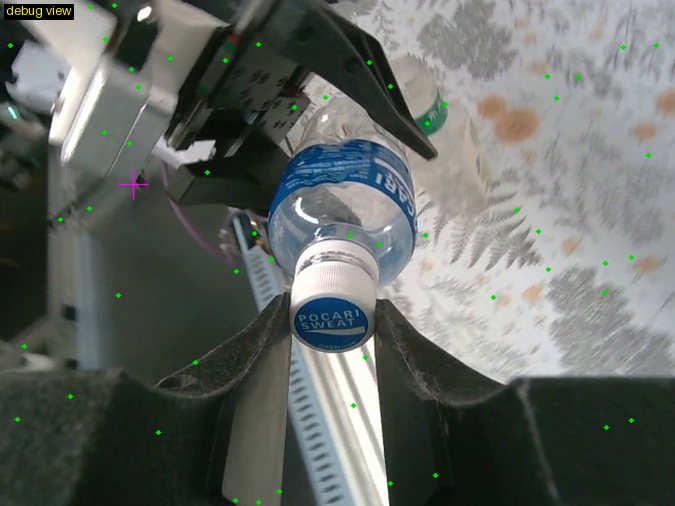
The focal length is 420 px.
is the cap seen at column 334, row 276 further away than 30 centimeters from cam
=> Nope.
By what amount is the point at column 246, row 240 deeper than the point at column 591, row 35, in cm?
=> 15.9
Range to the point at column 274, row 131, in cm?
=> 25.3
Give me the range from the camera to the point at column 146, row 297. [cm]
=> 68.7
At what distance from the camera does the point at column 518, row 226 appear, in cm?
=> 43.1
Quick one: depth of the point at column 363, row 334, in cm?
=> 10.3
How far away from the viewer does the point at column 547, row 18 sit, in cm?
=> 49.2
